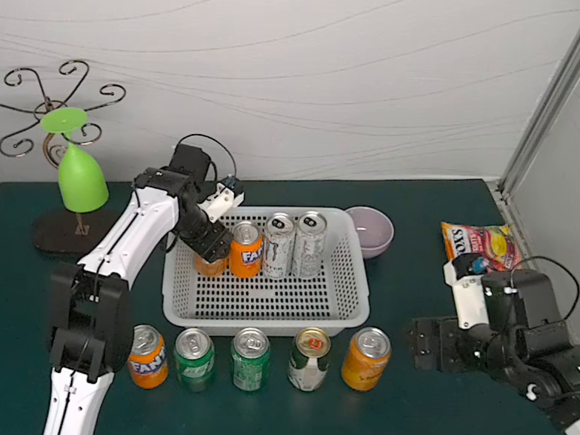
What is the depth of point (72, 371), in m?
0.661
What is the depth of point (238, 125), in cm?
116.0
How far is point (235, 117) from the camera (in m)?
1.144
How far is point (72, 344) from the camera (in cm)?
64.7
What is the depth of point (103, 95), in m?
0.925
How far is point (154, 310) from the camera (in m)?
0.917
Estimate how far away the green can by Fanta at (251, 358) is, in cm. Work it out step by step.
Real span ≈ 11.7 cm
Endpoints: (251, 324), (251, 392)
Apparent span = 392 − 324 = 68 px
Focal length ≈ 540 px
Distance from the camera = focal length × real span / apparent span = 540 × 11.7 / 68 = 92.9 cm
